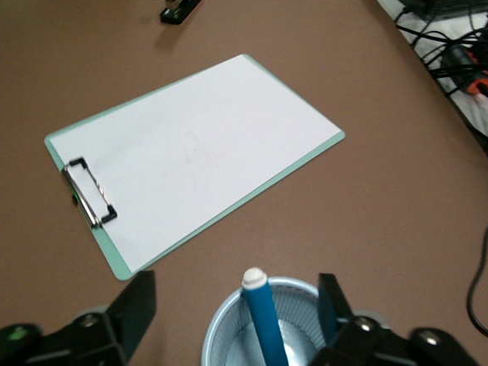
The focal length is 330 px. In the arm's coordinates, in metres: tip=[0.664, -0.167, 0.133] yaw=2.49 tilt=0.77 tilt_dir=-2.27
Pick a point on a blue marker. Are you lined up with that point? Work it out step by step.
Blue marker: at (255, 286)
Where the gripper would land if lowered straight down: (240, 307)
Gap right in the image ≈ 0.009 m
Gap up in the image ≈ 0.004 m
Image right, in the arm's axes = (cos(yaw), sin(yaw)) = (cos(2.49), sin(2.49)) = (-0.795, 0.606)
Image up, in the arm's axes = (-sin(yaw), cos(yaw)) = (-0.606, -0.795)
Move = gap right × image right + gap up × image up = 0.009 × (-0.795, 0.606) + 0.004 × (-0.606, -0.795) = (-0.010, 0.002) m
Goal = tip + move = (0.664, -0.167) + (-0.010, 0.002) = (0.654, -0.165) m
Length of the move = √((-0.010)² + 0.002²) = 0.010 m
Lined up (within 0.02 m)? 0.010 < 0.02, so yes
